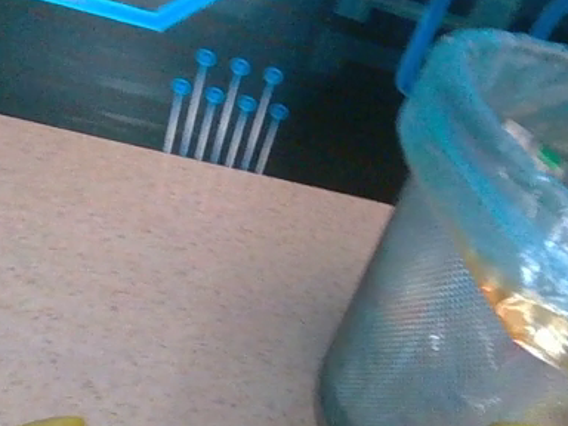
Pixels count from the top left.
Prompt: What's farther from the viewpoint: the point at 240,252 or the point at 459,194? Tell me briefly.
Response: That's the point at 240,252.

Prompt: How far is the point at 19,198 from me, looking through this camera? Tell me briefly.
Response: Its depth is about 54.3 cm.

Prompt: whether the point at 482,403 is farther from the viewer than the point at 530,200
Response: Yes

Prompt: Estimate how far from the lens the point at 330,247 is. Tell me briefly.
Response: I'd say 62.8 cm.

Prompt: Is the gap between the camera and the point at 216,156 smaller than 40 cm?
Response: No

Prompt: distance from the point at 216,156 to the point at 19,198? Tell me briefly.
Response: Roughly 22.6 cm.

